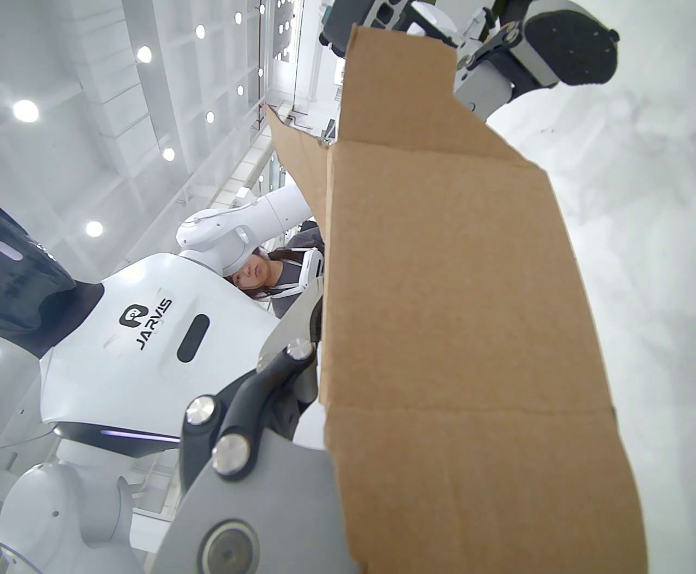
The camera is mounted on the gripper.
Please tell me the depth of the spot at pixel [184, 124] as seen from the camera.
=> About 4787 millimetres.
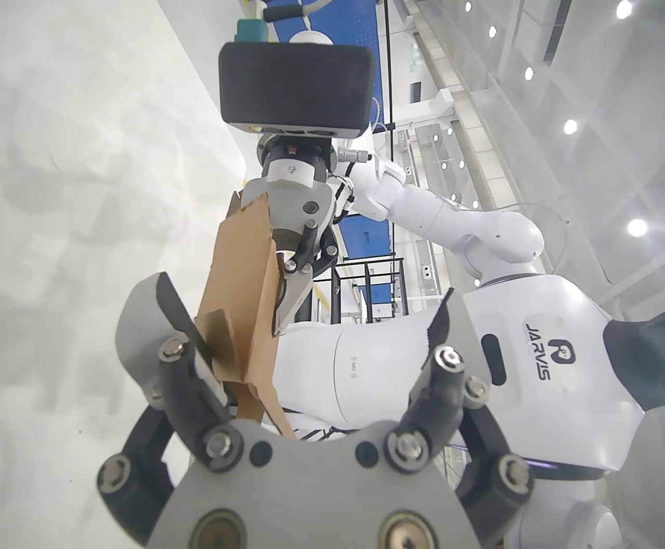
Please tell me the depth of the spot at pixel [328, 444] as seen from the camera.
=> About 58 millimetres.
